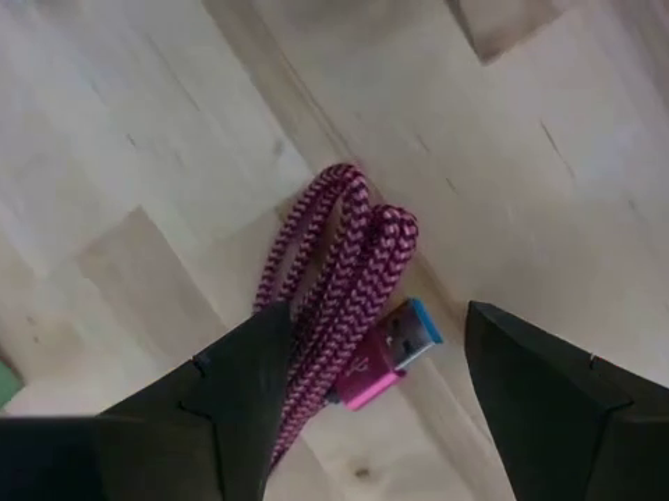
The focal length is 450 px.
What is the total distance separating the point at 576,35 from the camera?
0.289 ft

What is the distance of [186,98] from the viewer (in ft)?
0.358

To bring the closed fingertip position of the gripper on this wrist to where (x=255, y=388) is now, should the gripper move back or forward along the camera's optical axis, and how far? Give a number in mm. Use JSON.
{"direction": "back", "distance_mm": 31}

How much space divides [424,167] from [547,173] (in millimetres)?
26

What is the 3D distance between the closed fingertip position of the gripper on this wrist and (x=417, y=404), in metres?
0.024

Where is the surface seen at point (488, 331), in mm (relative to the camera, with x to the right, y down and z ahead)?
(30, 16, 89)

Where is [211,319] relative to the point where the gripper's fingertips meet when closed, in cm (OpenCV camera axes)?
(-4.6, 0.1, 1.4)

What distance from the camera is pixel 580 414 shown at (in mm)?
62

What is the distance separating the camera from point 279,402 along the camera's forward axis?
95mm

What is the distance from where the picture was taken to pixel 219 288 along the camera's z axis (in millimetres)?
120

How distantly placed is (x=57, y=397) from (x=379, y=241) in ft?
0.380

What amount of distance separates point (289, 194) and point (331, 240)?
15 mm

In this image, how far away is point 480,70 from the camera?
0.307 feet

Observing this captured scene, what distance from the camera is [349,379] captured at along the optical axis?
0.351 feet

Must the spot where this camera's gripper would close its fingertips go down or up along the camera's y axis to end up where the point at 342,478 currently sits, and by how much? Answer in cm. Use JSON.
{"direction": "down", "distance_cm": 4.5}

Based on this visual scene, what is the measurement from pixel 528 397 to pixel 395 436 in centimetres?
5.2

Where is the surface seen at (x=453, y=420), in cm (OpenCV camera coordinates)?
(3.0, 4.3, 11.4)

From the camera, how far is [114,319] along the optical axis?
13.0 cm

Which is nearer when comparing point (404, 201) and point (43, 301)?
point (404, 201)

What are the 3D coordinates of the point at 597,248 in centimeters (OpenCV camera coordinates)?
(5.7, 0.0, 9.7)

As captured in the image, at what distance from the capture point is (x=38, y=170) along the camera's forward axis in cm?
12.3

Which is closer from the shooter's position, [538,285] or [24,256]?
[538,285]

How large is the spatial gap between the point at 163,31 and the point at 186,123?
0.84 inches

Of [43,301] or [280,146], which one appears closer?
[280,146]

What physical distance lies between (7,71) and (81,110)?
2.3cm
